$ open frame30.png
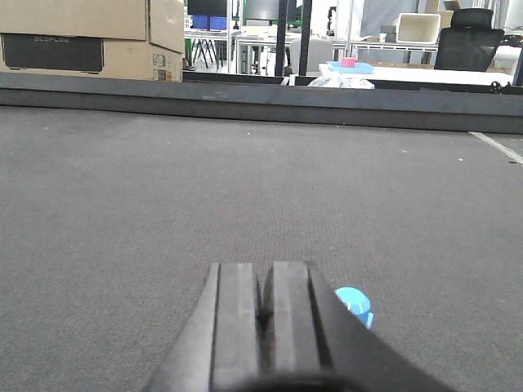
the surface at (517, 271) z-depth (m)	0.41
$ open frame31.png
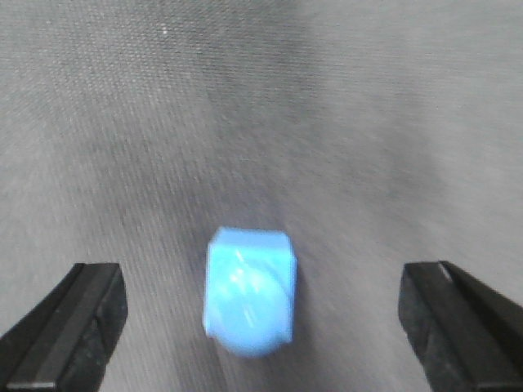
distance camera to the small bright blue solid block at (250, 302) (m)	0.15
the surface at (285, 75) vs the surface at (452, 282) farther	surface at (285, 75)
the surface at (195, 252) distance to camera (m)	0.19
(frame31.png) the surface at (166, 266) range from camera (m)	0.19
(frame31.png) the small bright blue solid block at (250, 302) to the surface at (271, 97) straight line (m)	0.09
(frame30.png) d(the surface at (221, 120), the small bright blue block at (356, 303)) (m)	0.70
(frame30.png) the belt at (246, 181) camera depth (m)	0.60
